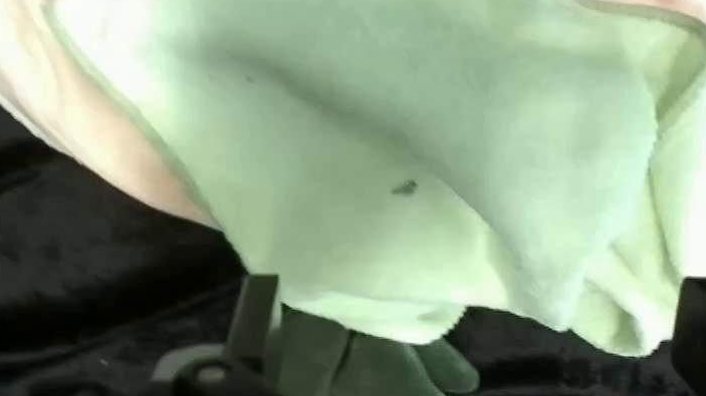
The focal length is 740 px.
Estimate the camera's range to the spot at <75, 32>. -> About 25.8cm
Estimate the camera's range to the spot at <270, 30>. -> About 25.0cm
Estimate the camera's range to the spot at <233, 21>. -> About 25.2cm
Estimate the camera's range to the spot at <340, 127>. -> About 26.1cm
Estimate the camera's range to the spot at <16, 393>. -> About 36.1cm
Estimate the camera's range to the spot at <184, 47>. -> About 25.8cm
